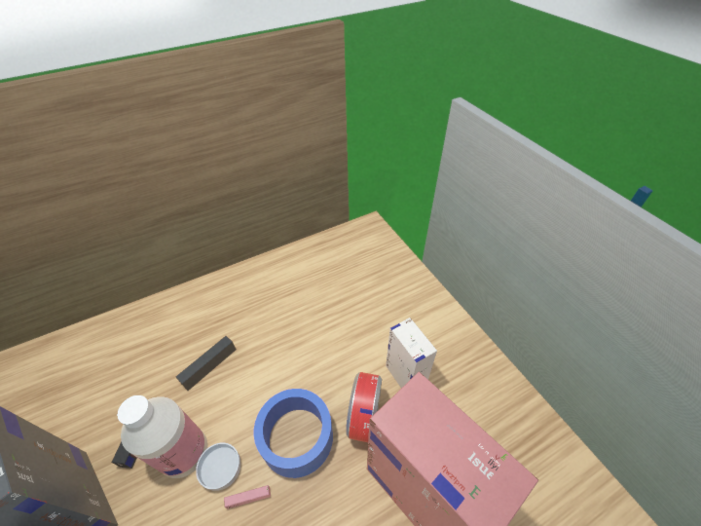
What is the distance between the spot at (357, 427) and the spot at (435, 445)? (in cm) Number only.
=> 15.0
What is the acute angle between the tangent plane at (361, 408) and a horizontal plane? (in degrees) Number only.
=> 25
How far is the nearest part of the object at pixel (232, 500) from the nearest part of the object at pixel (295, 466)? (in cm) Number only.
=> 1.7
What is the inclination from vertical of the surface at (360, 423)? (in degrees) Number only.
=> 41
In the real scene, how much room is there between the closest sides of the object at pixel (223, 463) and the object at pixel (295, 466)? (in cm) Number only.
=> 2.7
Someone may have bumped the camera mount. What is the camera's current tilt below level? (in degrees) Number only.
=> 48
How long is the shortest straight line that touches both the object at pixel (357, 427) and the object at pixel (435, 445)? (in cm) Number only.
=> 1.3
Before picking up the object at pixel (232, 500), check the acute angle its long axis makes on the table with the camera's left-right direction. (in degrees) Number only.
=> 14
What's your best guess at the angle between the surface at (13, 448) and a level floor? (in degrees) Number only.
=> 90
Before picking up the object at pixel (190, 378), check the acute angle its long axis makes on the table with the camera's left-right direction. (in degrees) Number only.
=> 49
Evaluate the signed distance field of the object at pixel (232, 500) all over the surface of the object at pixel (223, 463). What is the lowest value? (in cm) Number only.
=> 1.1
